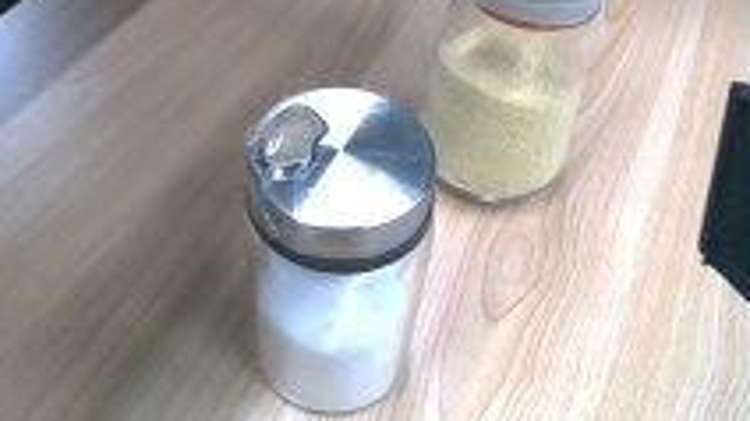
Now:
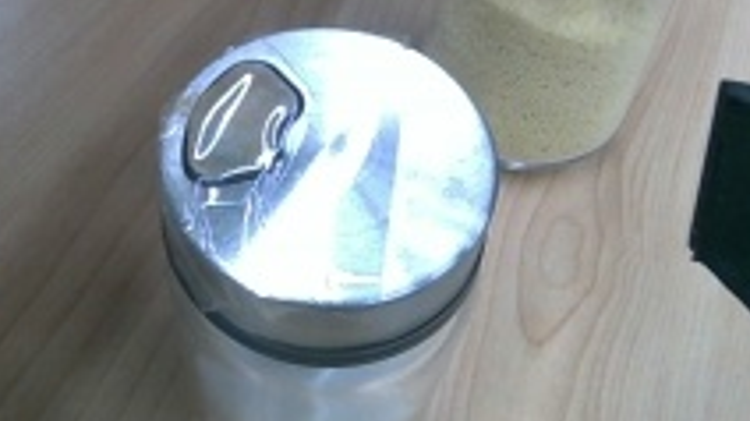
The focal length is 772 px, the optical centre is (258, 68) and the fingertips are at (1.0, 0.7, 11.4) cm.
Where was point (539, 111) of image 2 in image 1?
[496, 156]
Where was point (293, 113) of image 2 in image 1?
[321, 132]
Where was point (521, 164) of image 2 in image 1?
[490, 197]
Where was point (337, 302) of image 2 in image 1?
[344, 227]
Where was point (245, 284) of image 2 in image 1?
[295, 218]
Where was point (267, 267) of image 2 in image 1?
[306, 211]
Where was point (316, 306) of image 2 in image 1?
[332, 229]
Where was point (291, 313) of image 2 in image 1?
[318, 234]
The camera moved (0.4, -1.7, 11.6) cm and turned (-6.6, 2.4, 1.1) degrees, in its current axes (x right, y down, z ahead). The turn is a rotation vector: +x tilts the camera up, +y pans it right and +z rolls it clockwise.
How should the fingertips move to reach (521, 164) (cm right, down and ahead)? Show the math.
In image 1: (490, 197)
Lens distortion: small
With the camera's turn undone = (490, 197) rotated by (6.6, -2.4, -1.1) degrees = (454, 102)
Shift in x = 454 − 521 = -67 px
Pixels from centre = 454 − 258 = 196 px
Depth = (focal length × move right − pixels from centre × move ahead) ÷ shift = (772 × 0.4 − 196 × 11.6) ÷ (-67) = (308.8 − 2273.6) ÷ (-67) = -1964.8 ÷ (-67) = 29.3 cm
Right of the camera = (x − centre x) × depth ÷ focal length = (521 − 258) × 29.3 ÷ 772 = 10.0 cm
Down from the camera = (y − centre y) × depth ÷ focal length = (164 − 68) × 29.3 ÷ 772 = 3.6 cm
Offset = (right, down, depth) − fingertips = (10.0, 3.6, 29.3) − (1.0, 0.7, 11.4) = (9.0, 2.9, 17.9) cm
Between the fingers? no
